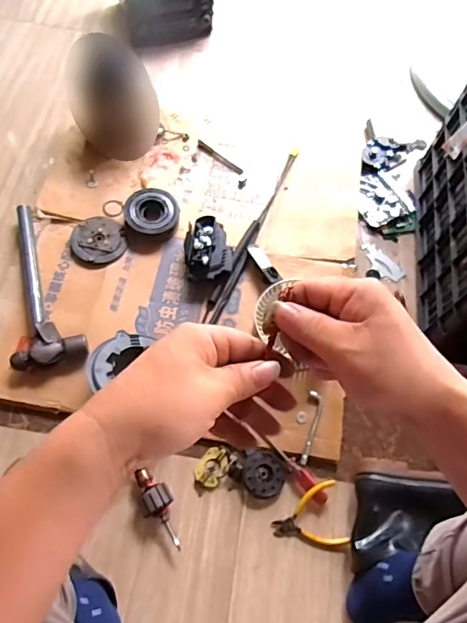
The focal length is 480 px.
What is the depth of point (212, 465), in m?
0.758
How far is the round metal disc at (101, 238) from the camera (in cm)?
92.0
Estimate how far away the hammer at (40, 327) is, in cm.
84.9
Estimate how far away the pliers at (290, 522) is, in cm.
73.3
